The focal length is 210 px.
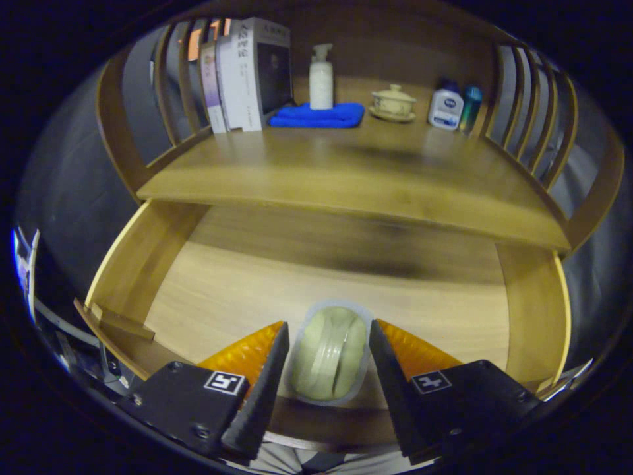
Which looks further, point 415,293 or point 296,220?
point 296,220

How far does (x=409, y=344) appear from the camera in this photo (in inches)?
3.84

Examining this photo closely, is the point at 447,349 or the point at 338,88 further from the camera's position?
the point at 338,88

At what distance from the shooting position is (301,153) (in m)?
0.21

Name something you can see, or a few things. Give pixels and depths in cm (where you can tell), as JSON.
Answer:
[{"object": "pale green container", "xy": [328, 353]}, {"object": "open drawer", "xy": [234, 290], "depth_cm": 24.4}, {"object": "blue cloth", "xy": [317, 115], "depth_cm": 27.5}]

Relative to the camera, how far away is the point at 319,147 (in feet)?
0.74

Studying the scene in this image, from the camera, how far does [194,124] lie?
0.857 ft

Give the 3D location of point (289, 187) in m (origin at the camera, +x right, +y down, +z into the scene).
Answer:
(-0.023, -0.047, 0.169)

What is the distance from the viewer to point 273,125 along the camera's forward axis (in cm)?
29.1

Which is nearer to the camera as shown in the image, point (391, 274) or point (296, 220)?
point (391, 274)

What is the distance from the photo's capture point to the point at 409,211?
5.67 inches

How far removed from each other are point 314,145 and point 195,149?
19.9cm

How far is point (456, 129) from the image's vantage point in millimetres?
313

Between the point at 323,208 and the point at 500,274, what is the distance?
0.29 m

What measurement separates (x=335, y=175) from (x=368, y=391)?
0.24 metres

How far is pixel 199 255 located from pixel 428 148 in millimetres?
368

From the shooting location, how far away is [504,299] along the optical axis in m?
0.20

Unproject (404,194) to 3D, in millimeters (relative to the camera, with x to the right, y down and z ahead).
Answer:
(70, -40, 158)
